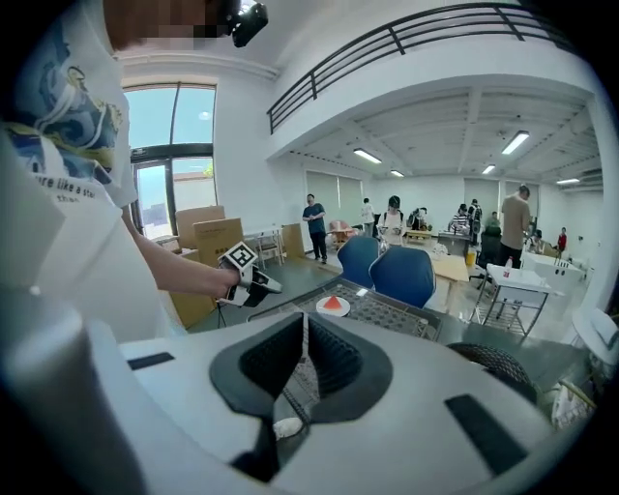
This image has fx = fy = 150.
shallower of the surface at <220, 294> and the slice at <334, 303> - The surface at <220, 294>
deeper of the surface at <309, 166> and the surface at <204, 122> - The surface at <309, 166>
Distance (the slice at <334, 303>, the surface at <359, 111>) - 2.22 metres
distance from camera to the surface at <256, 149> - 2.98 metres
